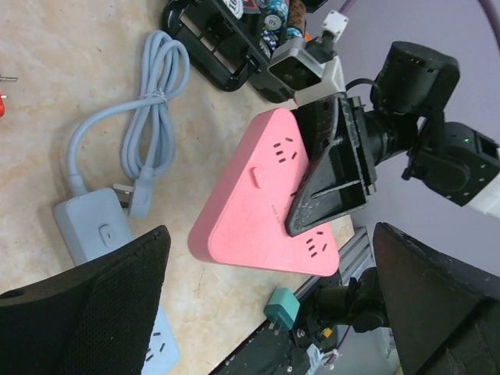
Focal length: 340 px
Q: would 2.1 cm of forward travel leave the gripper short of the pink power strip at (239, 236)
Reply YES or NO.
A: YES
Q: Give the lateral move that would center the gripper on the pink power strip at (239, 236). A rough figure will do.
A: 1 in left
